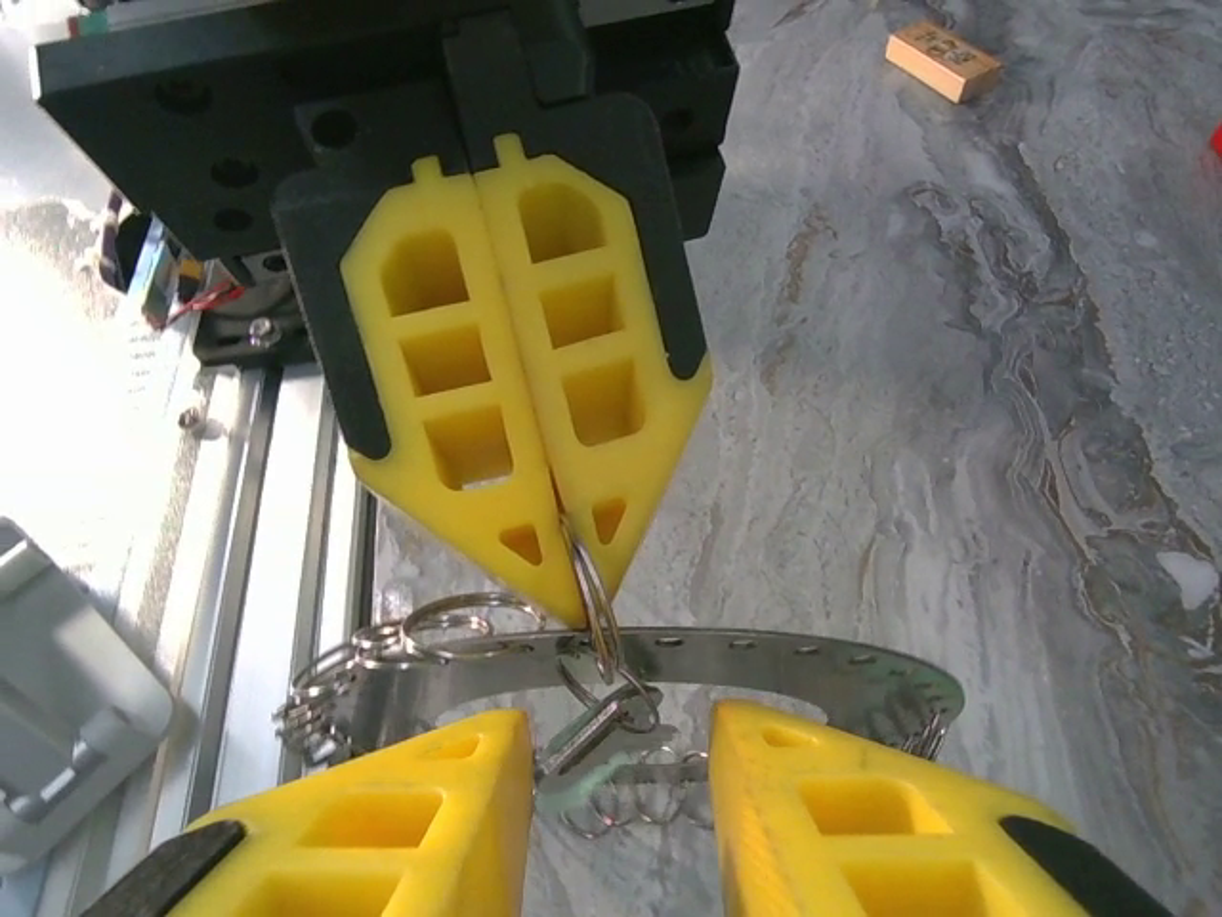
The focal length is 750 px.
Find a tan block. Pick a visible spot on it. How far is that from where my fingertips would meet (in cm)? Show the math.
Where the fingertips would meet: at (622, 741), depth: about 9.3 cm
Tan block: at (946, 58), depth: about 41.9 cm
Forward = object depth - fingertip depth = 41.9 - 9.3 = 32.6 cm
Right of the fingertips: about 18.8 cm
Down from the fingertips: about -26.3 cm
Straight-line distance = sqrt(forward^2 + right^2 + down^2) = sqrt(32.6^2 + 18.8^2 + (-26.3)^2) = 45.9 cm
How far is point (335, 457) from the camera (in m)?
0.312
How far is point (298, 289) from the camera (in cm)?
9.7
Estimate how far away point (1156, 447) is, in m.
0.291
